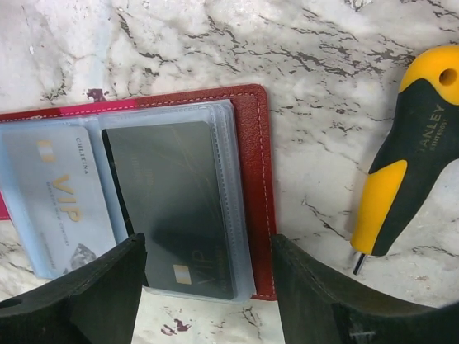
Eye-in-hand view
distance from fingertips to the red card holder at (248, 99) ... 7 centimetres
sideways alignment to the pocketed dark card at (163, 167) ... left 2 centimetres
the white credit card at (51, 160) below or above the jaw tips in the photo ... above
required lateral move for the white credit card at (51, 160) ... left
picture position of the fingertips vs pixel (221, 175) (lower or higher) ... lower
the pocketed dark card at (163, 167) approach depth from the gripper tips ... 2 centimetres
